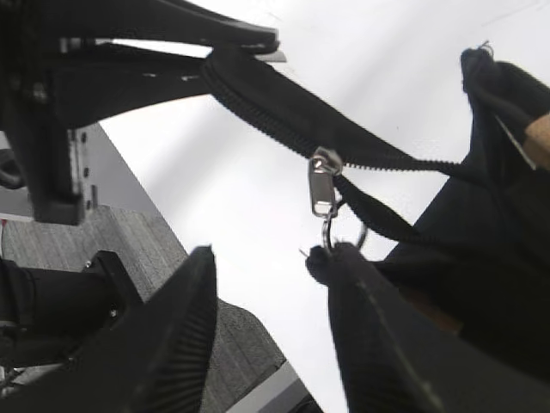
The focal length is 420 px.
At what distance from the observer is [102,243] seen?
1.908 meters

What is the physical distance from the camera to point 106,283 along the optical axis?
0.478 metres

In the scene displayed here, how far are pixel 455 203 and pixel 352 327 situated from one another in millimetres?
251

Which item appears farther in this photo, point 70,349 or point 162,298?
point 70,349

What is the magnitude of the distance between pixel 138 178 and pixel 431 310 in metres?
0.440

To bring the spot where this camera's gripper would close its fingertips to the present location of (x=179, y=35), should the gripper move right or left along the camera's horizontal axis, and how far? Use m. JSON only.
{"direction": "left", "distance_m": 0.038}

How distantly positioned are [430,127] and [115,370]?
1.063 ft

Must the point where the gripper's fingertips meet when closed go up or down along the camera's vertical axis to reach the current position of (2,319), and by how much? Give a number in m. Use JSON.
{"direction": "down", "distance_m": 0.085}

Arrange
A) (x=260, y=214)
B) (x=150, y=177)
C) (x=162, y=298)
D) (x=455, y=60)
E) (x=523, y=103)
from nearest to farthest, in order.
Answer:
(x=162, y=298)
(x=523, y=103)
(x=455, y=60)
(x=260, y=214)
(x=150, y=177)

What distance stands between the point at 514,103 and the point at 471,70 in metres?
0.023

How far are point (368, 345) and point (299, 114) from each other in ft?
0.312

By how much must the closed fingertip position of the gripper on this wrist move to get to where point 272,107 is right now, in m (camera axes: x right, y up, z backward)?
(0.000, 0.056, -0.034)

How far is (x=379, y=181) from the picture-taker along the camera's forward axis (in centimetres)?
35.8

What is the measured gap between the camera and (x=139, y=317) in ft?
0.268

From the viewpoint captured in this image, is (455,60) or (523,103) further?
(455,60)

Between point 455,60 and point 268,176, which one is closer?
point 455,60

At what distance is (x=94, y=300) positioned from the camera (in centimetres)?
45.0

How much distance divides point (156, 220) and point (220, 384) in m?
0.695

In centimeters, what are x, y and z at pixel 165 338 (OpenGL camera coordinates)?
(-2.0, -2.6, -7.4)

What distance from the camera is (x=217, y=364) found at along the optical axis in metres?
1.403

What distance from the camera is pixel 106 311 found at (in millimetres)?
455

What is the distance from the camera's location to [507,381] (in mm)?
61

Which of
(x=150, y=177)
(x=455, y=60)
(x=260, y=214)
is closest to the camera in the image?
(x=455, y=60)

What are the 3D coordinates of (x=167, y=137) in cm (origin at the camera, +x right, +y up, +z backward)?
(-13.3, 6.5, -51.0)

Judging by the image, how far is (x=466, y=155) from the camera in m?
0.323

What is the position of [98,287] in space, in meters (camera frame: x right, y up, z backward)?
(-0.195, -0.106, -0.464)

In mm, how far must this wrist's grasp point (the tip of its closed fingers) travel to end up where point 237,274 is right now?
308
